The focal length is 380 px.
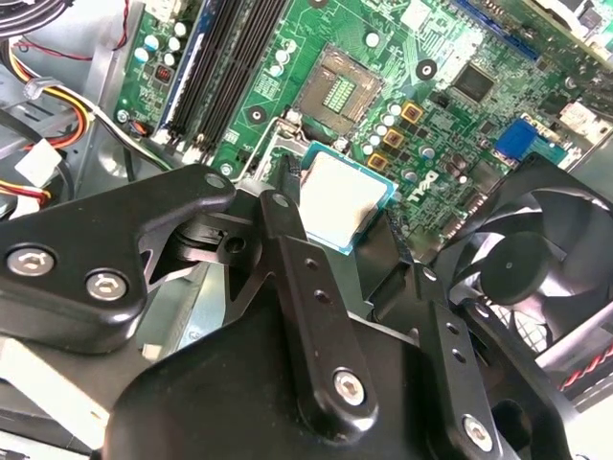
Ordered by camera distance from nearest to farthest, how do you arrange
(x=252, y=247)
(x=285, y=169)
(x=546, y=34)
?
1. (x=252, y=247)
2. (x=285, y=169)
3. (x=546, y=34)

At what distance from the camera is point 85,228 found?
70 millimetres

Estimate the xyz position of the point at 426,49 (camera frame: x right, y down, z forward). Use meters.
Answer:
(0.070, -0.103, 0.218)

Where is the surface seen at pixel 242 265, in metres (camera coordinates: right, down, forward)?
(-0.018, 0.011, 0.110)

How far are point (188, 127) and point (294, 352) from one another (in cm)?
20.5

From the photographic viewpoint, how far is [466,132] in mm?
243

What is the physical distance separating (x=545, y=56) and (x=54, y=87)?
10.63 inches

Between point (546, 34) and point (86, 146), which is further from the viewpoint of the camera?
point (86, 146)

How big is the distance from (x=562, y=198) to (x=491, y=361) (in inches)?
4.38

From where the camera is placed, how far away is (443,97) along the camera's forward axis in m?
0.230

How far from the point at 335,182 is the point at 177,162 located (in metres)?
0.158

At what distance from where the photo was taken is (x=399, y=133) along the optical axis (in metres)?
0.237

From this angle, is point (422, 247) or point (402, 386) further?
point (422, 247)

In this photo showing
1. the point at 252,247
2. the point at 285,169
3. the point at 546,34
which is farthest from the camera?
the point at 546,34

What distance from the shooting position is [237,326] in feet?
0.232

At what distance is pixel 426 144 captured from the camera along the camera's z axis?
24.7 centimetres

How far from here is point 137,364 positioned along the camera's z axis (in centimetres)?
6.3

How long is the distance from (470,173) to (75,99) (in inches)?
9.86

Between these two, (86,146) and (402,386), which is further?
(86,146)

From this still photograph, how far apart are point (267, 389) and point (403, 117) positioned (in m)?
0.210

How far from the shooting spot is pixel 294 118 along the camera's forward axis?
0.239 meters

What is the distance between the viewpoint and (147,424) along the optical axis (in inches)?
1.97

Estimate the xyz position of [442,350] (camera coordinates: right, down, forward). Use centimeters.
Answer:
(3.0, 2.7, 8.3)
